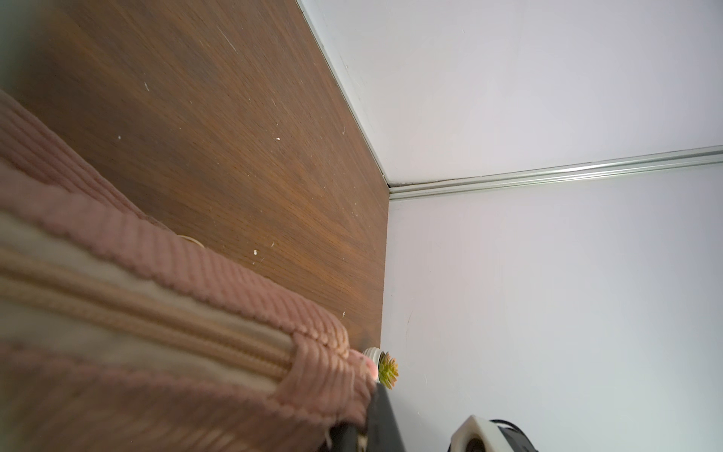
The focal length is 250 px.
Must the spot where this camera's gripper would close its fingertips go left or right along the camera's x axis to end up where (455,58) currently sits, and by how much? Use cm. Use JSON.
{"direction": "right", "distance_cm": 15.7}

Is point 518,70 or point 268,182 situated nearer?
point 268,182

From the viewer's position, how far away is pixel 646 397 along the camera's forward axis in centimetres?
47.1

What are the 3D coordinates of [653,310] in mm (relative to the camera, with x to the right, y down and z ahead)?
(588, 128, 507)

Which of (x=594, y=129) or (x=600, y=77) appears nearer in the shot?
(x=600, y=77)

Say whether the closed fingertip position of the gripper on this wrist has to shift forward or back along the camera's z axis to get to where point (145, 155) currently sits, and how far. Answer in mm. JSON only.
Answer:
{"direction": "forward", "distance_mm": 79}

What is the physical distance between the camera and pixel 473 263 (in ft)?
2.194

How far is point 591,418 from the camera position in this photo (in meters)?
0.490

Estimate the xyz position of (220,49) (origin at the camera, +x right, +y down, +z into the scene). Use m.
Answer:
(-0.132, -0.168, 0.237)

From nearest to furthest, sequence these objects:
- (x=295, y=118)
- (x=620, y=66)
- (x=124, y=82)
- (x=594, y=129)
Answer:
(x=124, y=82), (x=295, y=118), (x=620, y=66), (x=594, y=129)

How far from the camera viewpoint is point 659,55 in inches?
14.93

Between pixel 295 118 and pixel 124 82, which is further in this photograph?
pixel 295 118

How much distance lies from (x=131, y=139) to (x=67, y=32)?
54 millimetres

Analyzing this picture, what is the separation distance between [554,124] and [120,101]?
0.669 meters

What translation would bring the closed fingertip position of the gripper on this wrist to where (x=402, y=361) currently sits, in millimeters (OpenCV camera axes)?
(105, 236, 557)

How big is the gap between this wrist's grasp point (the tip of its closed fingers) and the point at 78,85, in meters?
0.215

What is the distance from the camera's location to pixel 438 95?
487 millimetres

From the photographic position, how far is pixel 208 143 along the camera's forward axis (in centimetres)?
22.1

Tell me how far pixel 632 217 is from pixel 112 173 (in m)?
0.869

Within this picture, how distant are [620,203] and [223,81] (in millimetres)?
811

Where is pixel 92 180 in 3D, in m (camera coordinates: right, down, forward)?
(-0.157, -0.034, 0.148)

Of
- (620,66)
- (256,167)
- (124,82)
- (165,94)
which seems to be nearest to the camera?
(124,82)

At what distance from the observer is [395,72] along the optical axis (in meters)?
0.456

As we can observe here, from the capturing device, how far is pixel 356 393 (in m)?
0.081

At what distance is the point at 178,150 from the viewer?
7.71 inches

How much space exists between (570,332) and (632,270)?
180mm

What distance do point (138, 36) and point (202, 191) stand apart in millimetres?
103
